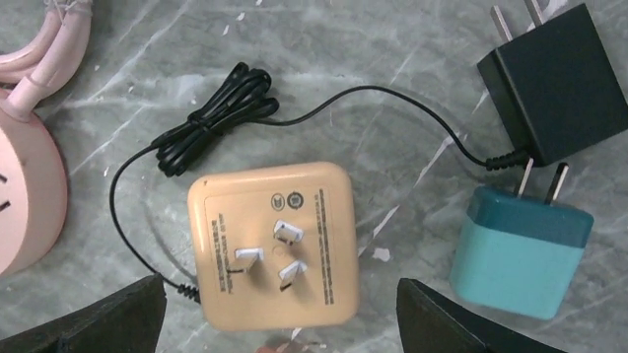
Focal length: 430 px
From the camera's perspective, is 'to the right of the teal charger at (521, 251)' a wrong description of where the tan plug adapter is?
yes

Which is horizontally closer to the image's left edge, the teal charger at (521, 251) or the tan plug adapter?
the tan plug adapter

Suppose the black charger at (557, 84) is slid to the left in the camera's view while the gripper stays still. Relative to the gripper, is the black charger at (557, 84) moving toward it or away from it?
toward it

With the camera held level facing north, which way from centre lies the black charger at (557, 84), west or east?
east

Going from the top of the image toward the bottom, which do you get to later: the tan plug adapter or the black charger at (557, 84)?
the tan plug adapter

